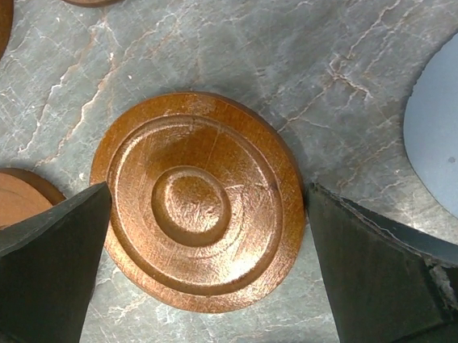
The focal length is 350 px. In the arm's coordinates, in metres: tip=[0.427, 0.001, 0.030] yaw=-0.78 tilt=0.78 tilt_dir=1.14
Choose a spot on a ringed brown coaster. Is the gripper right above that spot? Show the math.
Ringed brown coaster: at (194, 163)
Going straight down, the gripper lands at: (215, 182)
Error right in the image ≈ -0.010 m
Error up in the image ≈ 0.009 m
Image right, in the arm's axes = (cos(yaw), sin(yaw)) = (cos(-0.78), sin(-0.78)) = (0.711, -0.703)
Image up, in the arm's axes = (-sin(yaw), cos(yaw)) = (0.703, 0.711)
Move = error right * image right + error up * image up = -0.010 * (0.711, -0.703) + 0.009 * (0.703, 0.711) = (-0.001, 0.013) m
Goal = tip + move = (0.427, 0.001) + (-0.001, 0.013) = (0.426, 0.014) m
Distance to move = sqrt((-0.001)^2 + 0.013^2) = 0.013 m
Lined up (within 0.02 m)? 0.013 < 0.02, so yes
